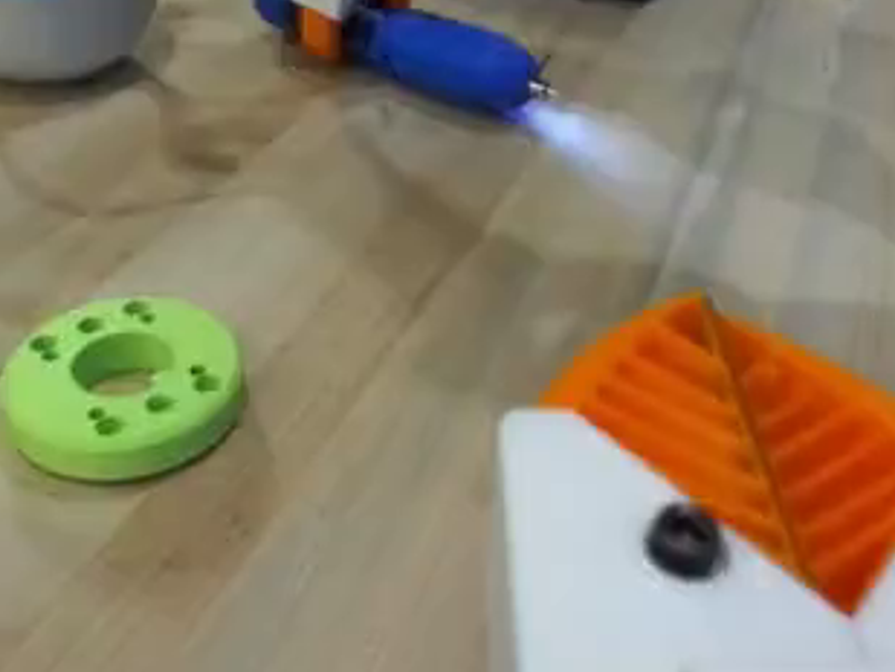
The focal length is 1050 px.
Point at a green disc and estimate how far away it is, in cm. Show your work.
Pixel: (120, 378)
Opposite edges: (1, 389), (244, 389)
Span in the image = 244 - 1 = 243 px
Real span: about 8.7 cm
Depth = focal length * real span / span in the image = 1050 * 8.7 / 243 = 37.6 cm
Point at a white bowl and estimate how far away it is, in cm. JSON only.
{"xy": [36, 33], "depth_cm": 57.6}
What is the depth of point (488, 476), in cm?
38.8
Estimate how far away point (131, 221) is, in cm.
51.6
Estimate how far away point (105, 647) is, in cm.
32.3
